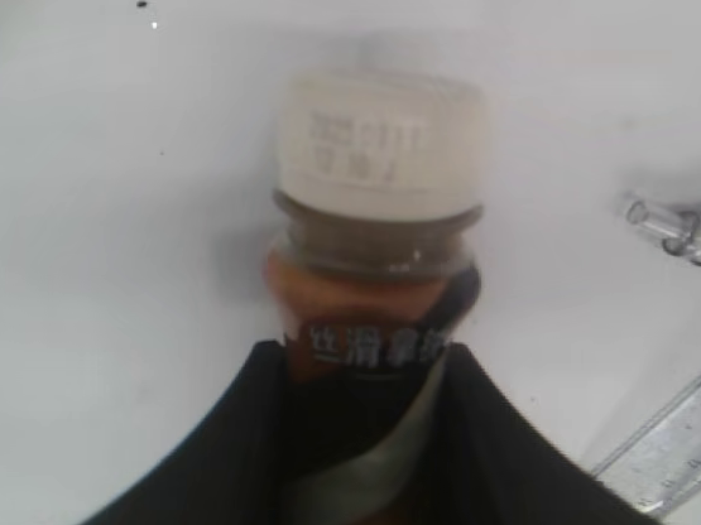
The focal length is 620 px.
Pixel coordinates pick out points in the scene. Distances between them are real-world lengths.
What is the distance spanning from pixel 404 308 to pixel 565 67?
0.063 metres

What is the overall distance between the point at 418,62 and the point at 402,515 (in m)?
0.084

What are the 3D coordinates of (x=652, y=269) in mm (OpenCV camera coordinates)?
(69, 1, 144)

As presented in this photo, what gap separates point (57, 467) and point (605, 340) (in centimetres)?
15.7

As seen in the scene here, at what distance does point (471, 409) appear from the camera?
9.3 cm

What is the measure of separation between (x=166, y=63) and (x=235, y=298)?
5.8cm

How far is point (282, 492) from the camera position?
0.340 feet

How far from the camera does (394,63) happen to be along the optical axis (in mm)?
124

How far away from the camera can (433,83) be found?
0.120 meters

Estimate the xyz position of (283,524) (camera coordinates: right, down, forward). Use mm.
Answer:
(-11, 43, 105)

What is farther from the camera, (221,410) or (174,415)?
(174,415)

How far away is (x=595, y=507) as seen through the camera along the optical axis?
0.070 metres

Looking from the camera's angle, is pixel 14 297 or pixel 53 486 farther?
pixel 53 486

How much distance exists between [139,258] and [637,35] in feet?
0.388

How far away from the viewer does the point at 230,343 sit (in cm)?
16.1

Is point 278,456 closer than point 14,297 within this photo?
Yes

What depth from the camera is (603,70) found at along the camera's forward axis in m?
0.122

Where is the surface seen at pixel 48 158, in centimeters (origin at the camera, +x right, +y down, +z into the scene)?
(-6.7, -2.3, 13.8)

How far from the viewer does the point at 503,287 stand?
0.149 m

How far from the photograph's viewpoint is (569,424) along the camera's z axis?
169 millimetres

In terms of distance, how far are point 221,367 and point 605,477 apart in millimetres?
110

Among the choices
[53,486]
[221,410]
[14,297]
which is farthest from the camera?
[53,486]

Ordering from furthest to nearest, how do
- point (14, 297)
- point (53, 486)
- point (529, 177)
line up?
1. point (53, 486)
2. point (14, 297)
3. point (529, 177)
